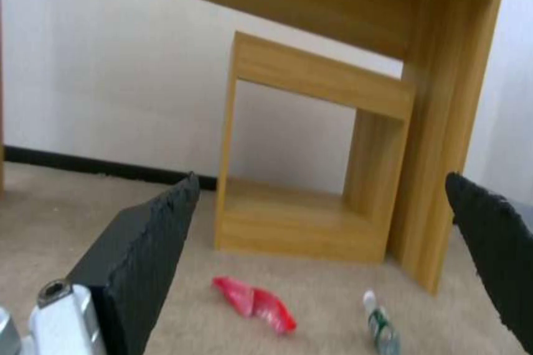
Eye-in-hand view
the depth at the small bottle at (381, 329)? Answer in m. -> 0.659 meters
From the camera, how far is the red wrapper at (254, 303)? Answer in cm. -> 68.2 centimeters
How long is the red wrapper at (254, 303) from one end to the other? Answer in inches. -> 8.5 inches
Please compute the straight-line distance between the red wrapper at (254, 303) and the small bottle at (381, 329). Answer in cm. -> 28.5 centimeters
